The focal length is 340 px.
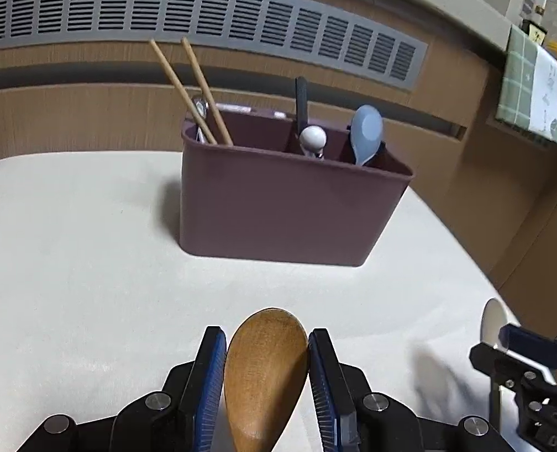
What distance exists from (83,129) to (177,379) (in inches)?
14.71

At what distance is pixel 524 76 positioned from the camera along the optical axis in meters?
0.412

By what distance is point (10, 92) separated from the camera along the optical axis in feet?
0.941

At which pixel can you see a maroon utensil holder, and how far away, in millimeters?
(286, 201), 254 millimeters

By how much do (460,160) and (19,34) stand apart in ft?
2.257

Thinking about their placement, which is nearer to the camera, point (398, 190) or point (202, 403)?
point (202, 403)

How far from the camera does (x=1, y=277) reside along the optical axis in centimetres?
19.9

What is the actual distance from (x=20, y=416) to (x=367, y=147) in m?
0.337

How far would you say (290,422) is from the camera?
181 millimetres

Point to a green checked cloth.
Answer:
(546,96)

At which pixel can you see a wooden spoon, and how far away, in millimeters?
(261, 388), 102 millimeters

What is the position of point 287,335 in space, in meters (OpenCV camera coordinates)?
(0.003, 0.038, 0.113)

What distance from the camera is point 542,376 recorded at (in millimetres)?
130

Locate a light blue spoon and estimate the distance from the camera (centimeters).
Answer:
(366, 132), 29.8 centimeters

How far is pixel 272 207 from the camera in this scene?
256 mm

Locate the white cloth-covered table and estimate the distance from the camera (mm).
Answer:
[71,272], 225 mm

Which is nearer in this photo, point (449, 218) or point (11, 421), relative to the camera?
point (11, 421)

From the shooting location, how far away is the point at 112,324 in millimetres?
203

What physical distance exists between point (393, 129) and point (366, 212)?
0.857ft

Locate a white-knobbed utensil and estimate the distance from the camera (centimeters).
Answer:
(312,138), 26.9 centimeters

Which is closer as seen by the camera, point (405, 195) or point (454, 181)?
point (405, 195)

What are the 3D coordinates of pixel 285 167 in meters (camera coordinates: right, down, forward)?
(0.005, -0.041, 0.234)

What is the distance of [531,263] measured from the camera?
0.715 metres
